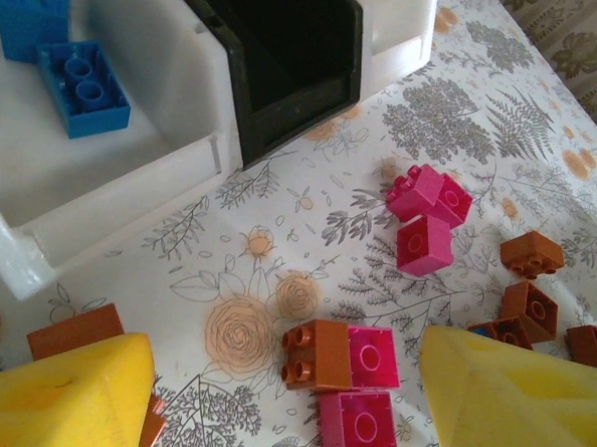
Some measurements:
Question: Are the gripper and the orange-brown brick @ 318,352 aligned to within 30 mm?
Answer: no

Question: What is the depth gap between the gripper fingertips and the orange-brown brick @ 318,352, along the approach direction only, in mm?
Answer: around 69 mm

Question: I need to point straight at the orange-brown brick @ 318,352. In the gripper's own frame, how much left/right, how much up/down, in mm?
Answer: right: 17 mm; down: 73 mm

